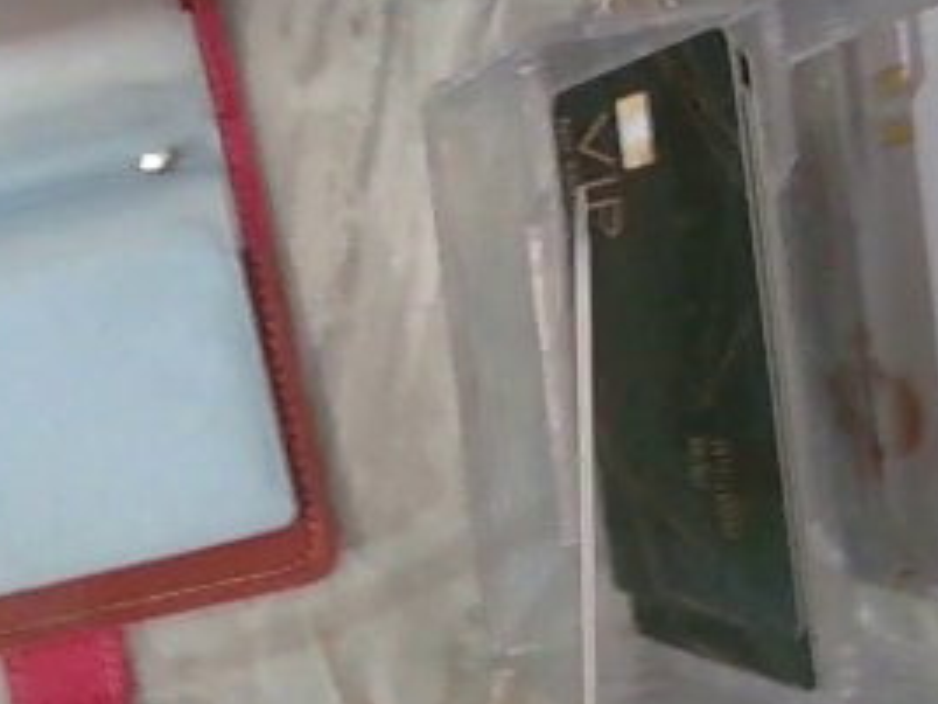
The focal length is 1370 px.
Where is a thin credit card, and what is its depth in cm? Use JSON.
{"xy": [652, 145], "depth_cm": 20.7}
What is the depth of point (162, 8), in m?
0.23
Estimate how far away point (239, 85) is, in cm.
24.0
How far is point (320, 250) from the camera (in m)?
0.24
